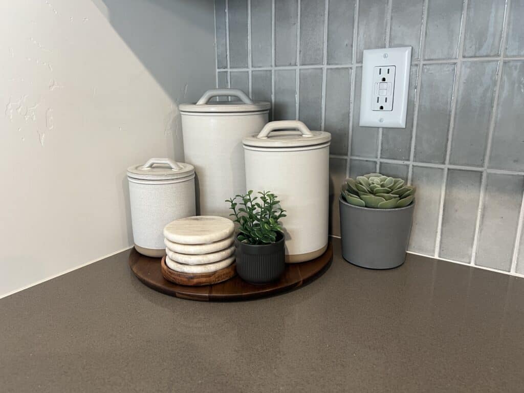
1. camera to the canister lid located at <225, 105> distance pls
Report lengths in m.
About 0.908m from the camera.
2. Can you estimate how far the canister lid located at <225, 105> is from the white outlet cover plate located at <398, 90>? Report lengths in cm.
Best guess: 25.2cm.
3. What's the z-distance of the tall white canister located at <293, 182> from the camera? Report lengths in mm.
Roughly 843mm.
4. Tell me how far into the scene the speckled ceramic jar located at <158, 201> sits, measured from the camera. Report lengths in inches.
34.7in from the camera.
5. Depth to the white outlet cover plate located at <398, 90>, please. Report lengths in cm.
The white outlet cover plate located at <398, 90> sits about 90.6cm away.
